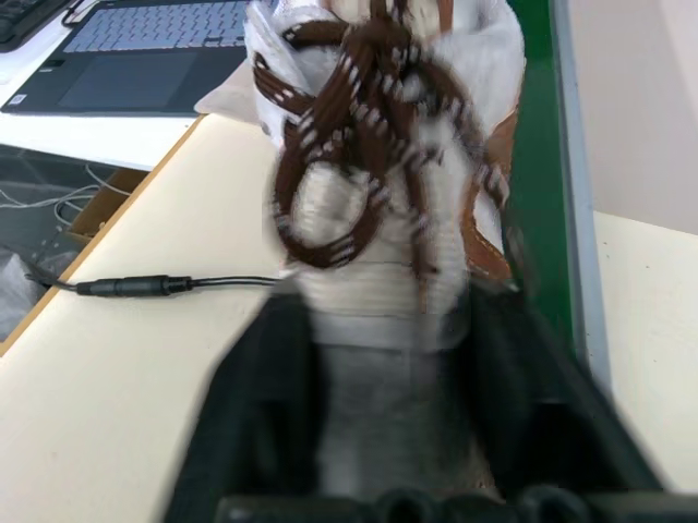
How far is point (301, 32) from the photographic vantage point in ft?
0.259

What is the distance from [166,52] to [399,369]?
17.45 inches

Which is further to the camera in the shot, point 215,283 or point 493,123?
point 215,283

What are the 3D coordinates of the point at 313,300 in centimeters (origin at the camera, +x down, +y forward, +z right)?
(0.7, 7.6, -0.6)

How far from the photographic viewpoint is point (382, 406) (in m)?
0.076

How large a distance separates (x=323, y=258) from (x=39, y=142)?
1.398 feet

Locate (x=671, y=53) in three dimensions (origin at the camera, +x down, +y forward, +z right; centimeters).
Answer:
(-13.7, 28.1, 21.2)

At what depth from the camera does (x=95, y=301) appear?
0.784 feet

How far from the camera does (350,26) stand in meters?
0.077

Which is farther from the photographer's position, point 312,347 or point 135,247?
point 135,247

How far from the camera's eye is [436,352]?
76 millimetres

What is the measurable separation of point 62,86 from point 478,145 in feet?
1.550

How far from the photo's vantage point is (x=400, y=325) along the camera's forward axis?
76 mm

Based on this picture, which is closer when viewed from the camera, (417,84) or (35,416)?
(417,84)

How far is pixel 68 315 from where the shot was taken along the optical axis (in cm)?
23.6

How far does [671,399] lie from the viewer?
0.168 meters

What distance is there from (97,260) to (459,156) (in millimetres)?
244
